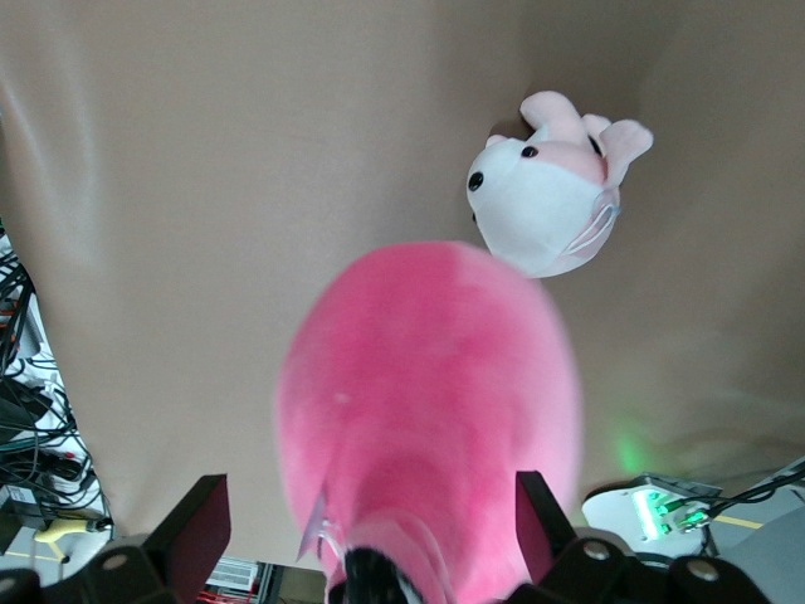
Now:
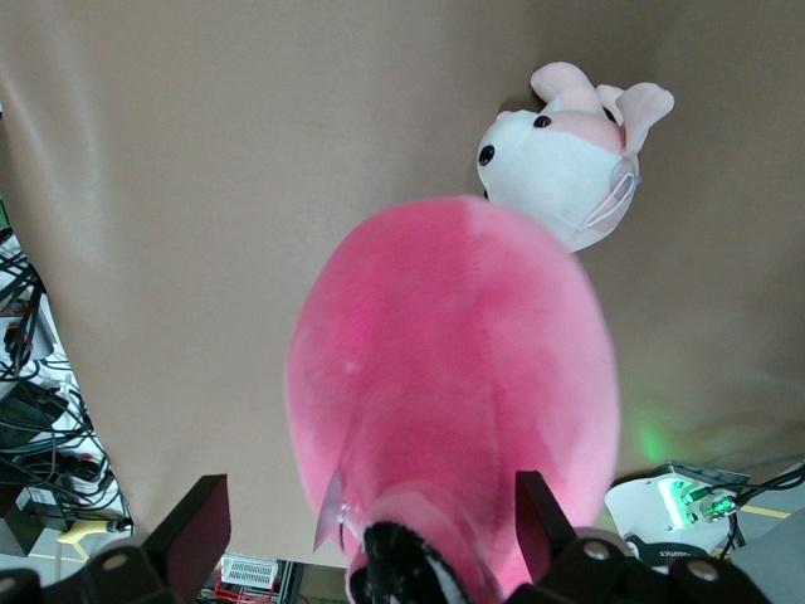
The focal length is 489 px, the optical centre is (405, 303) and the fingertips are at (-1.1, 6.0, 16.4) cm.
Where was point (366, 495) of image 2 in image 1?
[346, 516]
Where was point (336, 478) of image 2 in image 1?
[320, 497]
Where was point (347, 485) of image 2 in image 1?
[330, 503]
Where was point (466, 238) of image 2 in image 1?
[454, 289]
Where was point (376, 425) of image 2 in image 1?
[360, 453]
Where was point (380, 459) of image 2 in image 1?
[361, 485]
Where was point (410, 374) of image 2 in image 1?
[394, 410]
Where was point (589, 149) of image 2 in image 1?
[573, 180]
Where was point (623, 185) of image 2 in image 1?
[604, 215]
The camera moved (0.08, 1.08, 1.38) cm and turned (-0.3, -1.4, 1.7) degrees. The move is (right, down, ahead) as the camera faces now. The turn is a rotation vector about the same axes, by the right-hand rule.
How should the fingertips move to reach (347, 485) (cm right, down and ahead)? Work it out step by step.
In image 1: (330, 503)
Lens distortion: small
With the camera's turn undone = (330, 503) rotated by (0.3, 1.4, -1.7) degrees = (348, 501)
Shift in y = 501 − 485 = 16 px
Pixels from centre = 501 − 303 = 198 px
Depth = (focal length × move down − pixels from centre × move ahead) / shift = (489 × 1.08 − 198 × 1.38) / 16 = (528.12 − 273.24) / 16 = 254.88 / 16 = 15.9 cm
Right of the camera = (x − centre x) × depth / focal length = (347 − 405) × 15.9 / 489 = -1.9 cm
Down from the camera = (y − centre y) × depth / focal length = (485 − 303) × 15.9 / 489 = 5.9 cm
From the fingertips = (right, down, depth) − fingertips = (-1.9, 5.9, 15.9) − (-1.1, 6.0, 16.4) = (-0.8, -0.1, -0.5) cm
If I closed now, would that point be between the fingertips? yes
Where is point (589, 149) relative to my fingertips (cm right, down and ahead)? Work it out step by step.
In image 1: (573, 180)
Lens distortion: small
With the camera's turn undone = (573, 180) rotated by (0.3, 1.4, -1.7) degrees = (583, 171)
Shift in y = 171 − 149 = 22 px
Pixels from centre = 171 − 303 = -132 px
Depth = (focal length × move down − pixels from centre × move ahead) / shift = (489 × 1.08 − (-132) × 1.38) / 22 = (528.12 − (-182.16)) / 22 = 710.28 / 22 = 32.3 cm
Right of the camera = (x − centre x) × depth / focal length = (589 − 405) × 32.3 / 489 = 12.2 cm
Down from the camera = (y − centre y) × depth / focal length = (149 − 303) × 32.3 / 489 = -10.2 cm
From the fingertips = (right, down, depth) − fingertips = (12.2, -10.2, 32.3) − (-1.1, 6.0, 16.4) = (13.3, -16.2, 15.9) cm
If I closed now, would that point be between the fingertips? no
